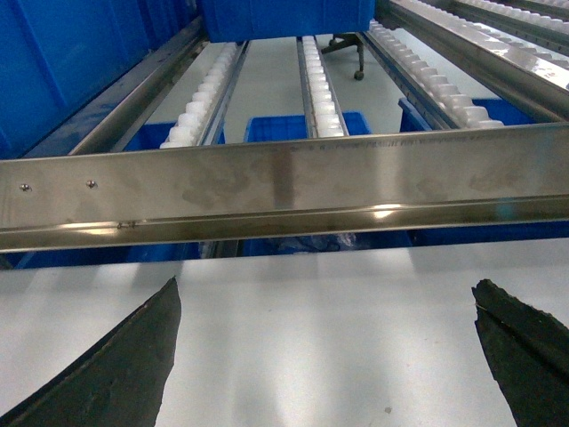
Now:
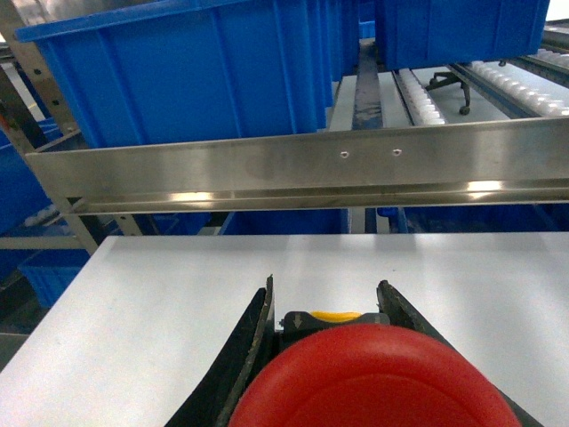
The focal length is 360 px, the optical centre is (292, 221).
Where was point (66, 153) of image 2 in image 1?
out of view
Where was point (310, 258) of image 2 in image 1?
[55, 302]
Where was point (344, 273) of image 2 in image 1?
[87, 322]
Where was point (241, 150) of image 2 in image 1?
out of view
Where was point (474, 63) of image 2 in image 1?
[305, 38]
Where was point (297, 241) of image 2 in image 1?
[48, 277]
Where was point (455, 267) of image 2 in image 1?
[217, 304]
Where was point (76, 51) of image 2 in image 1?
out of view
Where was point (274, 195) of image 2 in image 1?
out of view
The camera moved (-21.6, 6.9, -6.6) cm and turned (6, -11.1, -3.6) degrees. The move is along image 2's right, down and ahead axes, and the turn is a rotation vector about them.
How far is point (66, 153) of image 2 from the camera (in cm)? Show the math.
In image 1: out of view, so can't triangulate
Depth by eye: about 47.4 cm
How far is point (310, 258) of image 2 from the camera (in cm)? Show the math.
In image 1: (55, 302)
Lens distortion: small
With the camera's turn undone = (55, 302) rotated by (-6, 11.1, 3.6) degrees = (135, 320)
Parallax in x = 135 - 310 = -175 px
Pixels from centre = 135 - 292 = -157 px
Depth = (focal length * move right - pixels from centre * move ahead) / parallax = (360 * (-21.6) - (-157) * (-6.6)) / (-175) = (-7776 - 1036.2) / (-175) = -8812.2 / (-175) = 50.4 cm
